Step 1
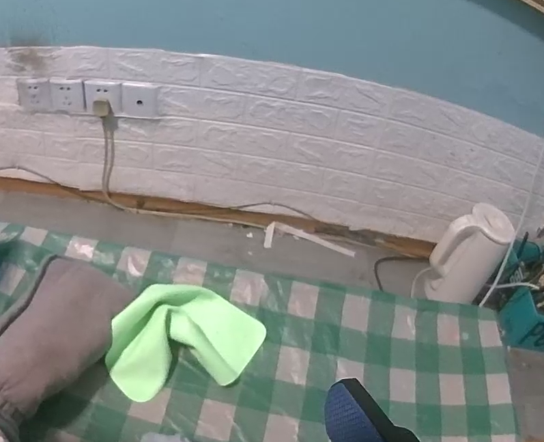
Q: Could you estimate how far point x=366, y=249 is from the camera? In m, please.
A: 1.073 metres
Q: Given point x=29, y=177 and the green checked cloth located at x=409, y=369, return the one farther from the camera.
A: Point x=29, y=177
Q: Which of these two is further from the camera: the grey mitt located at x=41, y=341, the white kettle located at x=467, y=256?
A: The white kettle
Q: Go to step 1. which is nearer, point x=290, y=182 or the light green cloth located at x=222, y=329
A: The light green cloth located at x=222, y=329
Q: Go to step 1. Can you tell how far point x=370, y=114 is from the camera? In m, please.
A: 0.868 metres
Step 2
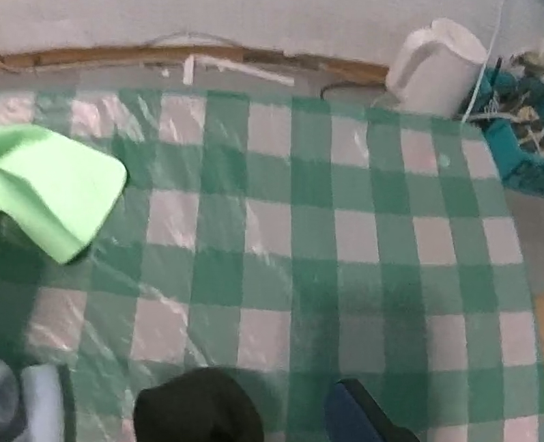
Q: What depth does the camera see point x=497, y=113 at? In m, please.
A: 0.811 metres
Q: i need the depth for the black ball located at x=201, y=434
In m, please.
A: 0.158 metres
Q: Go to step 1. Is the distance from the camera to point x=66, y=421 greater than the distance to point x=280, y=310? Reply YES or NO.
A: NO
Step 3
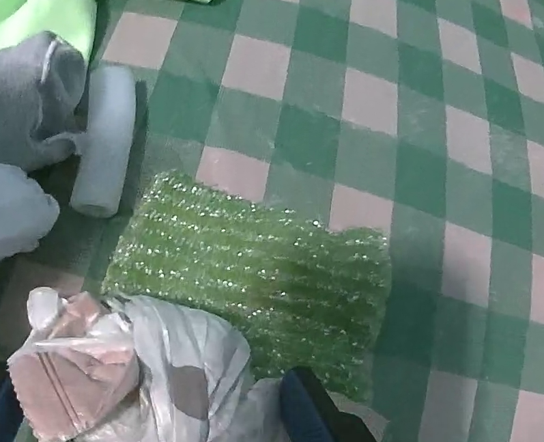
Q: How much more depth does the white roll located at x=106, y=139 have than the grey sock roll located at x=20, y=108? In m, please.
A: 0.029 metres
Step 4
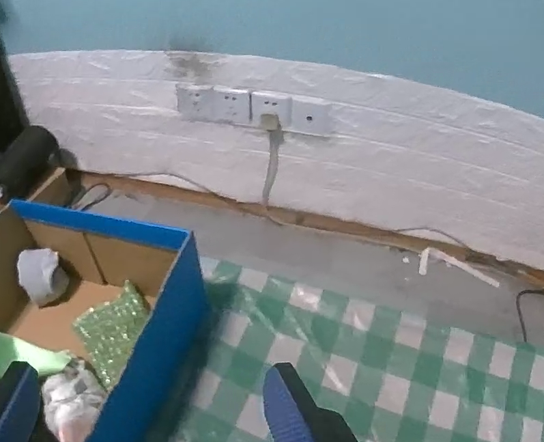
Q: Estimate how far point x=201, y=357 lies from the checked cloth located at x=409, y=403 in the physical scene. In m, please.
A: 0.210 metres
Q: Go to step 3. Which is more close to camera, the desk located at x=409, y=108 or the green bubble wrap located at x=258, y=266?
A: The green bubble wrap
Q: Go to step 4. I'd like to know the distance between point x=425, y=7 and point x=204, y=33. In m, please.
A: 0.441 metres
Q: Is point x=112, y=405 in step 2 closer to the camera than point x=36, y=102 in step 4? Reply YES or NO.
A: YES
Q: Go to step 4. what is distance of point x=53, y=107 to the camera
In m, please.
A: 1.006 metres
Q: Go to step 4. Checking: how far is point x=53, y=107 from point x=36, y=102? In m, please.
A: 0.059 metres
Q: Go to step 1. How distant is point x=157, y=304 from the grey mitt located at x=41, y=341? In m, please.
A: 0.120 metres
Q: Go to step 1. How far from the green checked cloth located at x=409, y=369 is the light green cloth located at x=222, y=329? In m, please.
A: 0.201 metres
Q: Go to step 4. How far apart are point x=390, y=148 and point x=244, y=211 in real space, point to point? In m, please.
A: 0.413 metres
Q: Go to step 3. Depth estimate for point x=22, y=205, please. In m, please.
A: 0.121 metres
